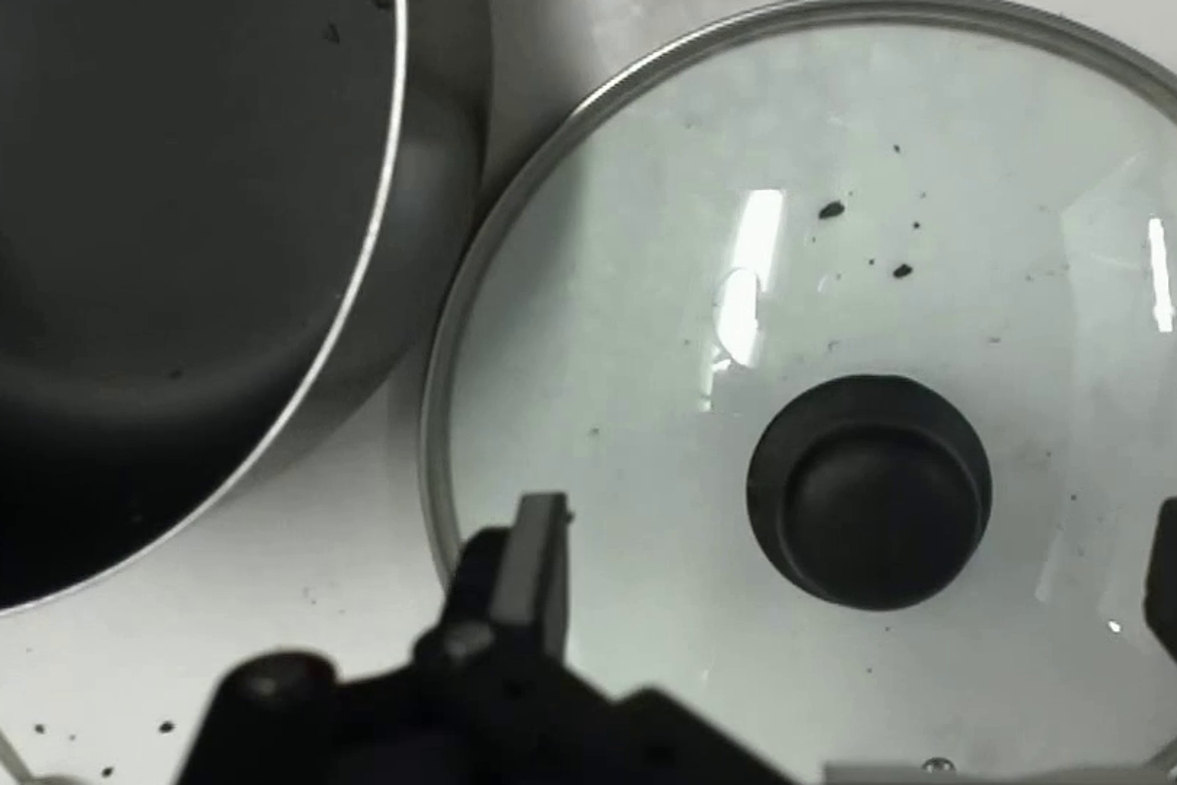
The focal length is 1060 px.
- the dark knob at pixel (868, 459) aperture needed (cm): 6
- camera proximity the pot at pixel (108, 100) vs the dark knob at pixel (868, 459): dark knob
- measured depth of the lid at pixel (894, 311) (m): 0.29
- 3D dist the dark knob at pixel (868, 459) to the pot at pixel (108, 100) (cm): 24
